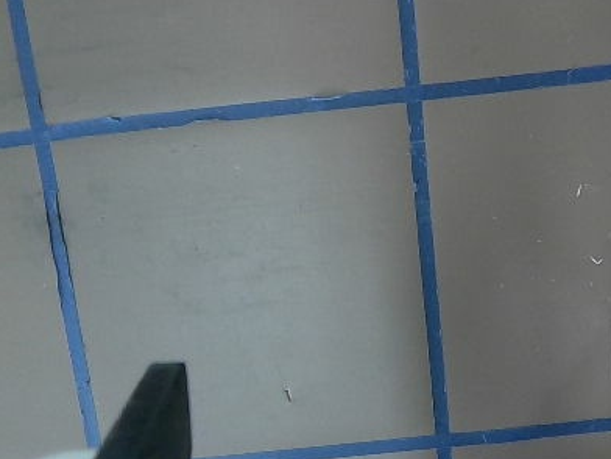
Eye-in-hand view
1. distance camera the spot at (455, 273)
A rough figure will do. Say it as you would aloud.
forty-eight centimetres
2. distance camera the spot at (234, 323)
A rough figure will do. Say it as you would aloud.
forty-nine centimetres
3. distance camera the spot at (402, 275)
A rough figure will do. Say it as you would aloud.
forty-eight centimetres
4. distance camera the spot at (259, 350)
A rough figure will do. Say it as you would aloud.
fifty centimetres
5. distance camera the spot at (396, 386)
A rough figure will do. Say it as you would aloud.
fifty centimetres
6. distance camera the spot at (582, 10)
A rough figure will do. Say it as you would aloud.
forty-three centimetres
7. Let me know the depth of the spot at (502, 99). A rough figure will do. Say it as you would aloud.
forty-five centimetres
